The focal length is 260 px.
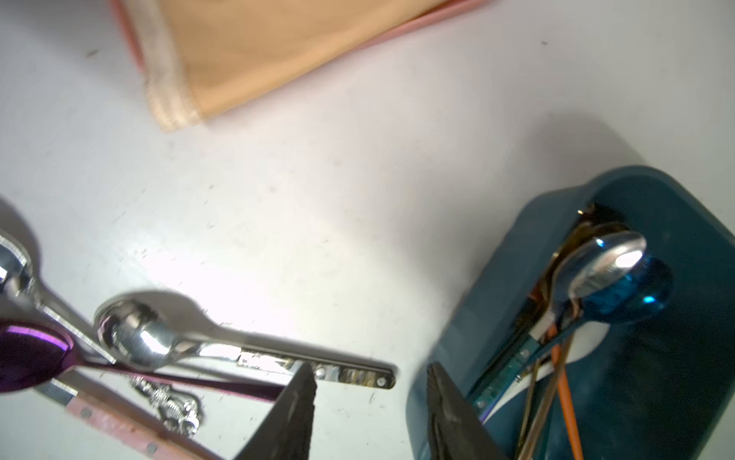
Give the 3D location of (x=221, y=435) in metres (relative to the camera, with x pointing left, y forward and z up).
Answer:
(0.105, 0.188, -0.141)

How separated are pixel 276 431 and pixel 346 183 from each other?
146mm

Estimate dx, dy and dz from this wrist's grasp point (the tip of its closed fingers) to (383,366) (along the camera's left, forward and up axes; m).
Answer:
(-0.014, 0.108, -0.050)

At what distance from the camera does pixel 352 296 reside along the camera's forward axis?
0.639 feet

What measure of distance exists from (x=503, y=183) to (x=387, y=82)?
4.61 inches

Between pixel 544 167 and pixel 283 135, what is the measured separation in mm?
207

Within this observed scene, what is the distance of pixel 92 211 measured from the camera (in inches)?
6.53

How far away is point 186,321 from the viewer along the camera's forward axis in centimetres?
17.9

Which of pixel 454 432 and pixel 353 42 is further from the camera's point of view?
pixel 353 42

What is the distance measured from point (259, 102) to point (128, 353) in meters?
0.18

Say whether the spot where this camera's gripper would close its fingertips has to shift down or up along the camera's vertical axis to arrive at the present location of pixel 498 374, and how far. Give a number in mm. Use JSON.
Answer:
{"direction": "down", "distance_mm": 42}

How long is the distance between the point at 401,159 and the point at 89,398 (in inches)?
10.32

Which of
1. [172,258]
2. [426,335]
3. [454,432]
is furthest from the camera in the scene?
[426,335]

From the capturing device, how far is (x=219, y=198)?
0.18m

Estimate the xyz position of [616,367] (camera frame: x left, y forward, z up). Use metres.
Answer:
(-0.209, 0.213, -0.107)

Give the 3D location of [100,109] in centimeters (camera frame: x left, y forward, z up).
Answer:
(16.7, 16.3, 7.1)

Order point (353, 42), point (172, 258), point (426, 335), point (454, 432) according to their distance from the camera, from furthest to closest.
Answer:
point (426, 335) → point (172, 258) → point (353, 42) → point (454, 432)

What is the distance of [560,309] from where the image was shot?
18.6 cm

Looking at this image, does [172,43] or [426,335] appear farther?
[426,335]

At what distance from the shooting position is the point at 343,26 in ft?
0.53

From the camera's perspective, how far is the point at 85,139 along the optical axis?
0.534 feet

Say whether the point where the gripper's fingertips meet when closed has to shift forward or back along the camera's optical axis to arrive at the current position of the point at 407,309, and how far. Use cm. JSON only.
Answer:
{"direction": "forward", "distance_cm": 10.7}

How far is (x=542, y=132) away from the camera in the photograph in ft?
0.69

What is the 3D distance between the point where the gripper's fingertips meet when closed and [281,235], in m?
0.12

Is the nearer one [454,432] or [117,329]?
[454,432]

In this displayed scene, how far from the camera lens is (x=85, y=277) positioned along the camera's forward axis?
168 mm

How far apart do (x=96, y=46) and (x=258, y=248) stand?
0.499 ft
